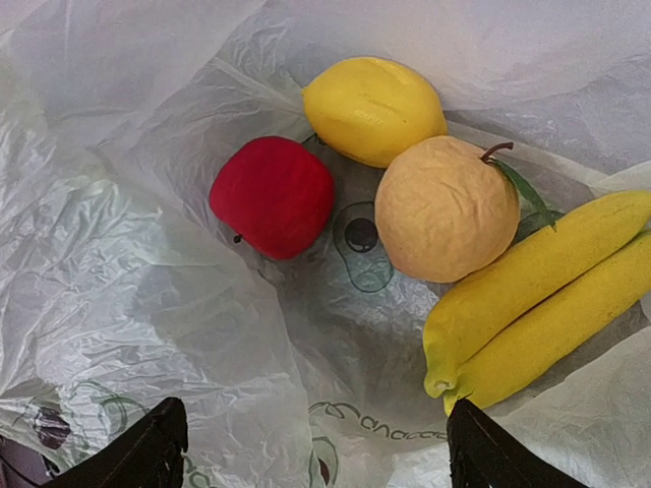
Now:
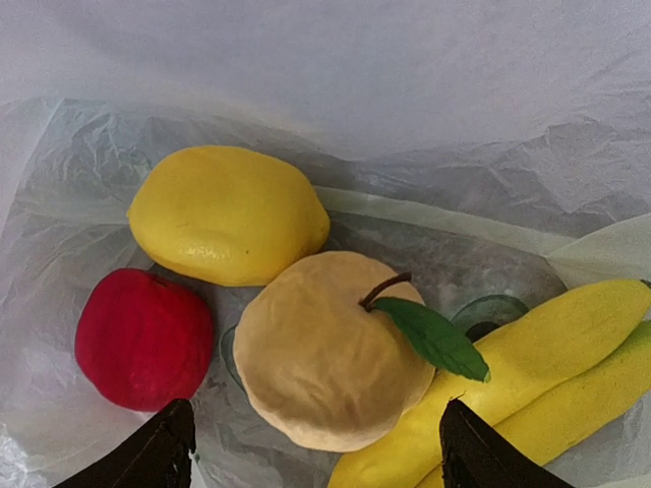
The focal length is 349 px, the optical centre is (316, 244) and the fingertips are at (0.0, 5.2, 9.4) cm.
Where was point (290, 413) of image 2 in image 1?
[432, 211]
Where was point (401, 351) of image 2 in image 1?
[505, 188]
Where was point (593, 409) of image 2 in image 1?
[623, 280]
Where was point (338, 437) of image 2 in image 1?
[460, 242]
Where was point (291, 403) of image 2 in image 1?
[436, 199]
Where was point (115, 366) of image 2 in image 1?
[259, 191]
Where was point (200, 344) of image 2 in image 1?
[327, 204]
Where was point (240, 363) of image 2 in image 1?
[385, 192]
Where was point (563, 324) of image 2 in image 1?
[600, 210]
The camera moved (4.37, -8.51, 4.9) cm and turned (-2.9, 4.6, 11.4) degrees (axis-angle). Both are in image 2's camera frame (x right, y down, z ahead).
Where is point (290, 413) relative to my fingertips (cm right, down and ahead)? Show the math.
In image 1: (432, 211)
Lens distortion: large, but it mostly cancels out here
With the camera's turn undone = (432, 211) rotated by (2.9, -4.6, -11.4) degrees = (392, 175)
Parallax in y = 175 - 413 = -238 px
Pixels from centre = 175 - 244 = -69 px
Depth = (focal length * move down - pixels from centre * move ahead) / parallax = (349 * (-8.51) - (-69) * 4.9) / (-238) = (-2969.99 - (-338.1)) / (-238) = -2631.89 / (-238) = 11.1 cm
Right of the camera ~ -0.9 cm
Down from the camera ~ 5.8 cm
Offset = (right, down, depth) - fingertips = (-0.9, 5.8, 11.1) - (0.0, 5.2, 9.4) = (-0.9, 0.6, 1.7) cm
If I closed now, would that point be between the fingertips? maybe
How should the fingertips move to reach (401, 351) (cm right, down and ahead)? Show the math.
In image 1: (505, 188)
Lens distortion: too large to triangulate
Depth by eye ~ 10.4 cm
Right of the camera ~ 2.7 cm
Down from the camera ~ 3.4 cm
Offset = (right, down, depth) - fingertips = (2.7, 3.4, 10.4) - (0.0, 5.2, 9.4) = (2.7, -1.8, 1.0) cm
If I closed now, would that point be between the fingertips? no
